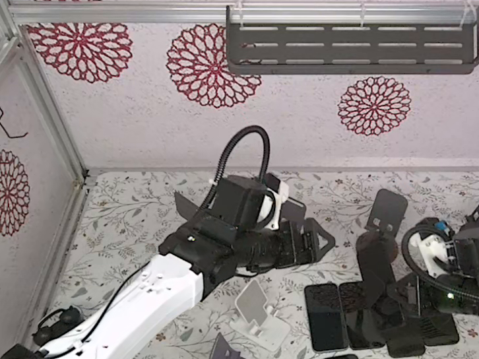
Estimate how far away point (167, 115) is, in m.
1.149
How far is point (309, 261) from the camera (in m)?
0.712
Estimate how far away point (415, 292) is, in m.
0.714
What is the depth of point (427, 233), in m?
0.739
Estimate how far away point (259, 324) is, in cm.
92.3
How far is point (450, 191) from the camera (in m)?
1.205
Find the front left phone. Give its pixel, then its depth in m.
(327, 325), 0.958 m
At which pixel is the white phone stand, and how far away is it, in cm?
(260, 321), 93.1 cm
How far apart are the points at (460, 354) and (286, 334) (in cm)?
33.4
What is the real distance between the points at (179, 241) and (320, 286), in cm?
48.9
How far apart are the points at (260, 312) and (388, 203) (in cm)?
34.0
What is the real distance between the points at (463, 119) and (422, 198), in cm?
21.3
